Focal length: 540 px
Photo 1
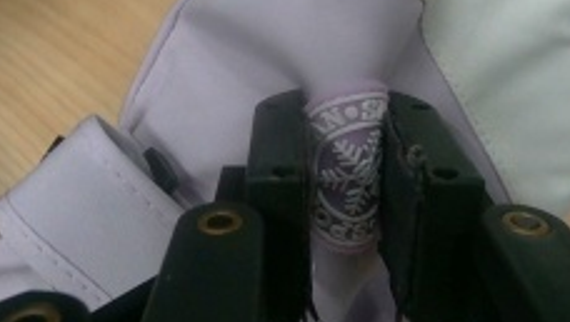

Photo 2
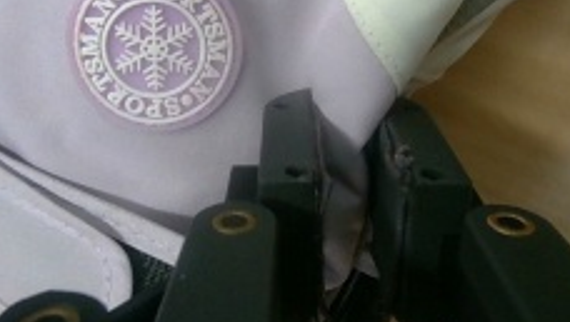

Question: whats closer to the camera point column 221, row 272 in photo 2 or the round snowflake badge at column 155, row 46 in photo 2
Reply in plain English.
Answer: Point column 221, row 272 in photo 2 sits closer.

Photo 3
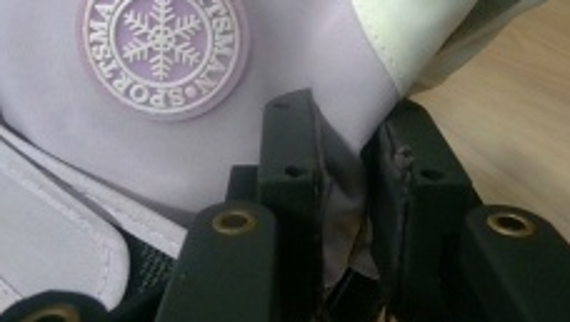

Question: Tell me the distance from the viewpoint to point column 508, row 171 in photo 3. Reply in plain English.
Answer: Approximately 27 centimetres.

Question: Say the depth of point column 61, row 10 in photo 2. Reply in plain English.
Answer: Somewhere near 10 centimetres.

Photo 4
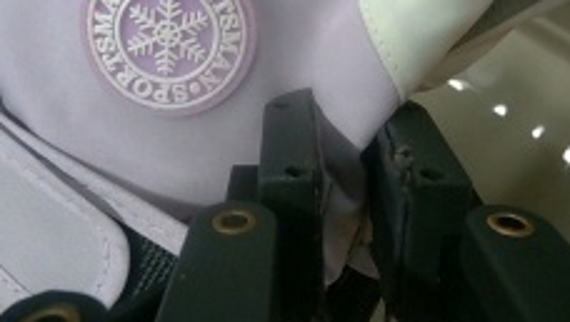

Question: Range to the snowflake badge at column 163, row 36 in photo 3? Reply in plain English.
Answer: Looks like 9 centimetres.

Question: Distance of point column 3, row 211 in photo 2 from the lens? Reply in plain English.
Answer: Roughly 10 centimetres.

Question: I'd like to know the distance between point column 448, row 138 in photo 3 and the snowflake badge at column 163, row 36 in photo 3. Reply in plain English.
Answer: My estimate is 22 centimetres.

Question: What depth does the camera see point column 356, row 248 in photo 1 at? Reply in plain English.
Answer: 10 centimetres from the camera.

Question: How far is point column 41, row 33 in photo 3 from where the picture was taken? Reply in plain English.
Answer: I'd estimate 10 centimetres.

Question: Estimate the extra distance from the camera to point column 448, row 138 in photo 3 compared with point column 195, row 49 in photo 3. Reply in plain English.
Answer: It's 19 centimetres farther away.

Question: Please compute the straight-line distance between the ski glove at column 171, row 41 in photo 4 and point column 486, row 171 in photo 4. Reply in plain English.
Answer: Roughly 18 centimetres in a straight line.

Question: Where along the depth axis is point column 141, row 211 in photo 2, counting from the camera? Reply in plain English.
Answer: 11 centimetres.

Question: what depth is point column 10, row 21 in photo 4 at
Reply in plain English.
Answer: Maybe 10 centimetres.

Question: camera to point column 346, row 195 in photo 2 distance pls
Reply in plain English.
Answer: 10 centimetres from the camera.

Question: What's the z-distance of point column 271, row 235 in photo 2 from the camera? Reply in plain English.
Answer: 7 centimetres, roughly.

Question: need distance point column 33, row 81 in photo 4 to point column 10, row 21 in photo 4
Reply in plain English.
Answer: roughly 1 centimetre

